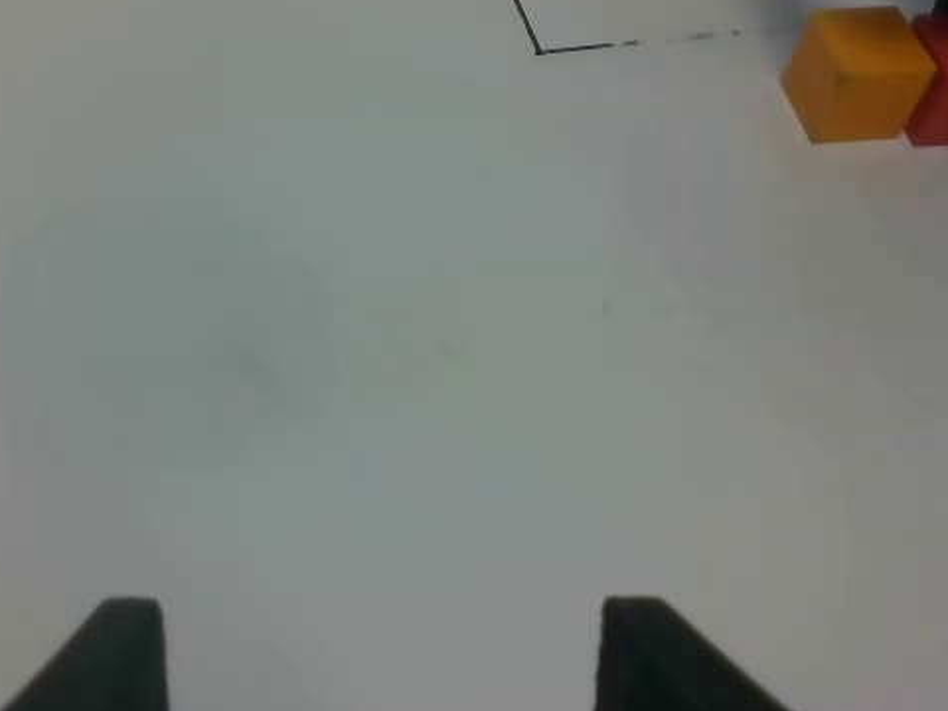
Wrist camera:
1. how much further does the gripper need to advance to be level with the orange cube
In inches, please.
15.5
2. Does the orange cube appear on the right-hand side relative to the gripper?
yes
